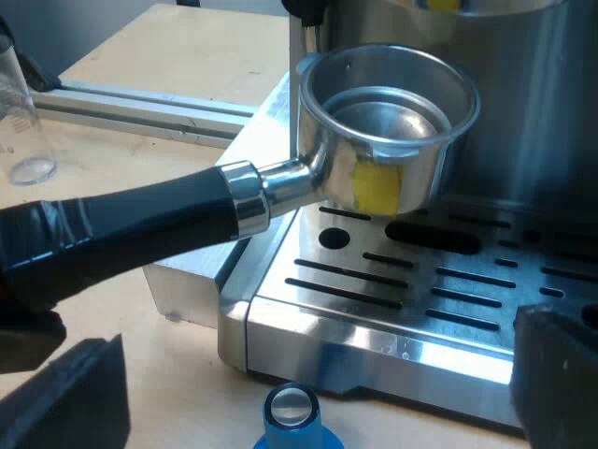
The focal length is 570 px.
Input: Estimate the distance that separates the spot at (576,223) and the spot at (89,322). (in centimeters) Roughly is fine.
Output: 31 cm
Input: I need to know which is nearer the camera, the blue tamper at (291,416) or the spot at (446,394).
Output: the blue tamper at (291,416)
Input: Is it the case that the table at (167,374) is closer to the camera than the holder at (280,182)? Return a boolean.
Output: false
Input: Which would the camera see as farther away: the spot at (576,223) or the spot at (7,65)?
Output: the spot at (7,65)
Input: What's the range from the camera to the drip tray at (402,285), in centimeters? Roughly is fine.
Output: 31 cm
